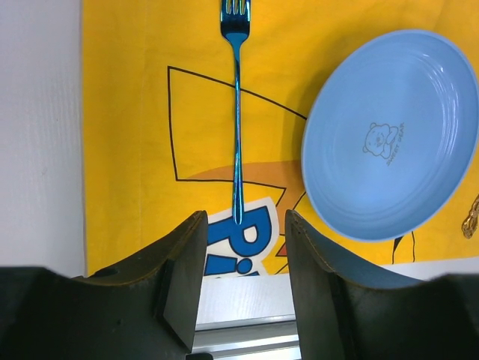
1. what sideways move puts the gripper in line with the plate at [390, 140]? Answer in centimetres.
Looks like 14.7 centimetres to the right.
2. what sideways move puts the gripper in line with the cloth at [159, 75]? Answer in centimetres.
Looks like 6.7 centimetres to the left.
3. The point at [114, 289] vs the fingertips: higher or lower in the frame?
The point at [114, 289] is lower in the frame.
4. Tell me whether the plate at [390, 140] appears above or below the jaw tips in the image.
In the image, the plate at [390, 140] is above the jaw tips.
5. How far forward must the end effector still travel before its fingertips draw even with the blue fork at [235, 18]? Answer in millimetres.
158 millimetres forward.
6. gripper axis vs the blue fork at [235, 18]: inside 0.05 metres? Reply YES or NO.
YES
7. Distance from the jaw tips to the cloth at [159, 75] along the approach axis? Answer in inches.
Approximately 4.8 inches.
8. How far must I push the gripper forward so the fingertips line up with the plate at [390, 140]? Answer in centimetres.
Still 14.1 centimetres.
